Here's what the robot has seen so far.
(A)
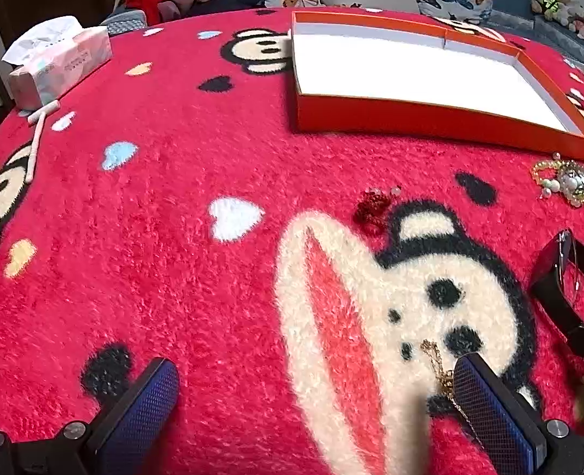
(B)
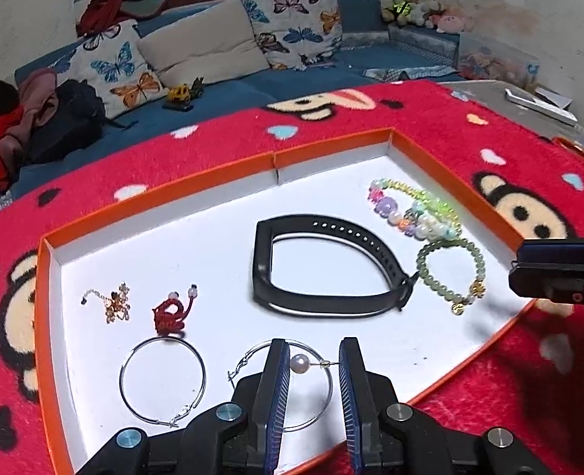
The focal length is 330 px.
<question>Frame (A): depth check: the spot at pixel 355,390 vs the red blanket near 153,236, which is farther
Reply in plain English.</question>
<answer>The red blanket near 153,236, it's more distant.</answer>
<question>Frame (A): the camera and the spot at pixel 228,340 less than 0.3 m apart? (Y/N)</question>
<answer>Y</answer>
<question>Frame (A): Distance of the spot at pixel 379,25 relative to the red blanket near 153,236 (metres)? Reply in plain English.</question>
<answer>roughly 0.328 m</answer>
